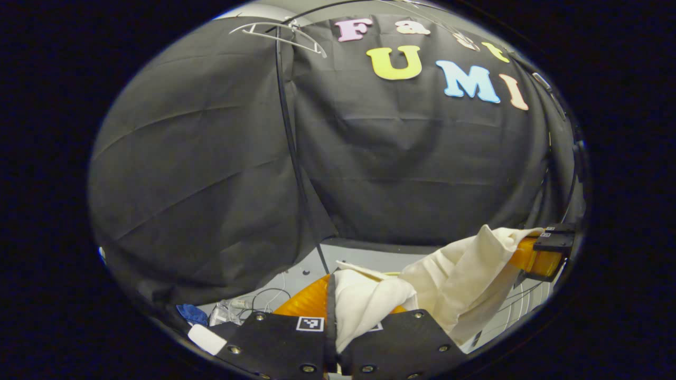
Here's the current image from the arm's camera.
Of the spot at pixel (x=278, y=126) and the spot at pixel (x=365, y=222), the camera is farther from the spot at pixel (x=365, y=222).
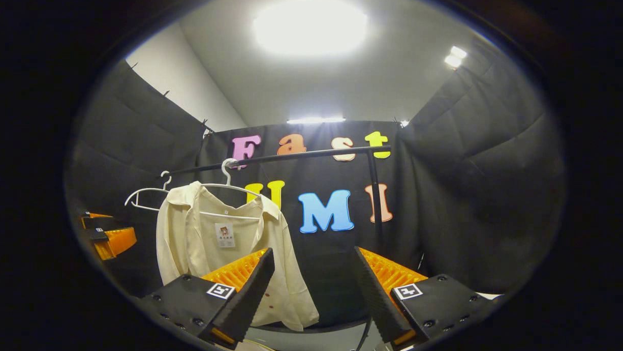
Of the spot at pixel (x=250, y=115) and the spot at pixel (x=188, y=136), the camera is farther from the spot at pixel (x=250, y=115).
